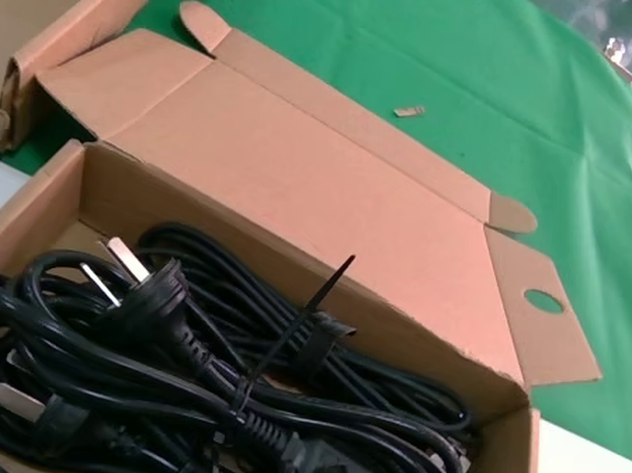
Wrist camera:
[request] How far from the camera would you say the surface at x=274, y=351 is? (in centimetres) A rough figure will do.
[reply] approximately 23 cm
[request] Tell me the distance from the viewpoint to the box wall at x=3, y=264. (in centimetres) A rough figure will do.
[reply] approximately 21 cm
[request] From the camera, how far is the surface at x=575, y=392? (in centimetres) A rough figure will do.
[reply] approximately 38 cm
[request] what depth is the surface at x=148, y=157 at
(in centimetres) A rough figure will do.
[reply] approximately 25 cm
[request] What's the distance from my viewpoint to the surface at x=559, y=149? (in centimetres) A rough figure will do.
[reply] approximately 56 cm
[request] Distance of the surface at x=155, y=383 from the lens? (in centimetres) A rough figure will do.
[reply] approximately 18 cm
[request] Please determine how far apart the surface at x=148, y=157 and the box wall at x=3, y=264 are. (in centimetres) A rough figure will do.
[reply] approximately 8 cm
